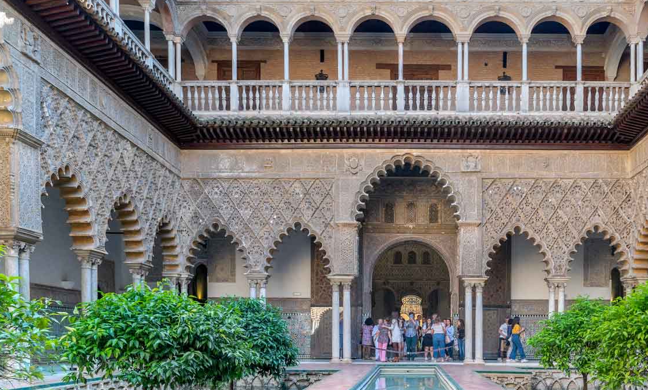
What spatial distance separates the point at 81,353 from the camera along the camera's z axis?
7199 millimetres

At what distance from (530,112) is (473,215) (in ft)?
6.75

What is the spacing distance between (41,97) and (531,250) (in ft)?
33.5

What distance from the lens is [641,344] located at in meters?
6.53

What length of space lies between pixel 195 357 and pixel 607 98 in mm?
9405

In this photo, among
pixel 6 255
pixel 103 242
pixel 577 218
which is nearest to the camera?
pixel 6 255

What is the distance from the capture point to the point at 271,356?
1007 centimetres

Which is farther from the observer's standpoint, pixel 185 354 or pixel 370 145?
pixel 370 145

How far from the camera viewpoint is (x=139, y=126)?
1259 cm

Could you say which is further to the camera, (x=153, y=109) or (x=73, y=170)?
(x=153, y=109)

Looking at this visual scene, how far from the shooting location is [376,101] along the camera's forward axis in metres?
14.7

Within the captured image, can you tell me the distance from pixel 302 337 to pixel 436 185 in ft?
13.3

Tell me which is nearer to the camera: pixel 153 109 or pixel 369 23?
pixel 153 109

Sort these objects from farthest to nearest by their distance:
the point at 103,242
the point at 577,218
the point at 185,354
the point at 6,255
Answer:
the point at 577,218, the point at 103,242, the point at 6,255, the point at 185,354

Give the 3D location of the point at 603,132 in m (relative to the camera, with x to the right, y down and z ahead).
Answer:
(4.85, -1.08, 13.67)

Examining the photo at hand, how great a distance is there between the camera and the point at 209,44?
1640cm

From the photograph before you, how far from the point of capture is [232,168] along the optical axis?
48.2 ft

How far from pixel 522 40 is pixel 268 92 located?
15.1ft

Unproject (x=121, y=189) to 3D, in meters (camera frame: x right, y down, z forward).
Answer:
(-2.85, -0.09, 11.88)

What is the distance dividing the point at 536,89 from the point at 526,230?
2.50m

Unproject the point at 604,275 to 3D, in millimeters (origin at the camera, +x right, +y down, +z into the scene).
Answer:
(5554, 1598, 15679)

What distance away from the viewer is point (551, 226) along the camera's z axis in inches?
552

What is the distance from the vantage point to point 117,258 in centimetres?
1606
